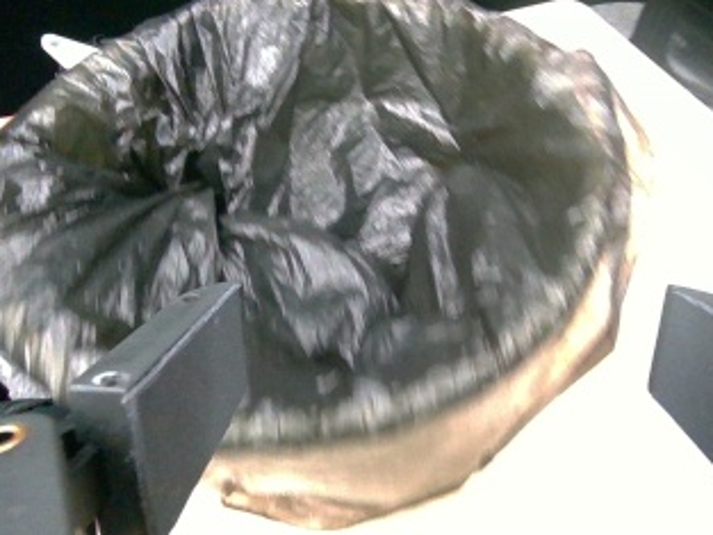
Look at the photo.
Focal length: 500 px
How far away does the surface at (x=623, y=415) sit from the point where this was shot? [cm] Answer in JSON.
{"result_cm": 30.8}
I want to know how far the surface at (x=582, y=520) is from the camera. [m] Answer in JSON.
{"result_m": 0.276}
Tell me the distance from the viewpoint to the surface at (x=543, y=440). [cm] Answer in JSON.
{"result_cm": 30.4}
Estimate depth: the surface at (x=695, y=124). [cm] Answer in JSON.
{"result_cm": 45.6}
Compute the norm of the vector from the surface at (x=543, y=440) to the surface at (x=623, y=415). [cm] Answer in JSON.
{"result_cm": 5.7}
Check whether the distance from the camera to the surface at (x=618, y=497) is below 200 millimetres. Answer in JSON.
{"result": false}
